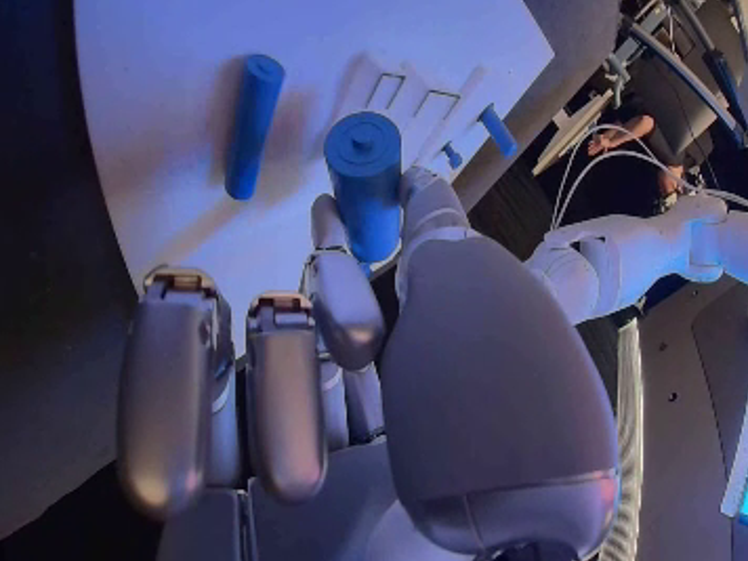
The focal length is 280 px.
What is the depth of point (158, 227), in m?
0.102
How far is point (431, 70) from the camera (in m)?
0.159
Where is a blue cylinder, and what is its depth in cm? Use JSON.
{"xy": [261, 78], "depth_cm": 7.9}
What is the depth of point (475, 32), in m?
0.153
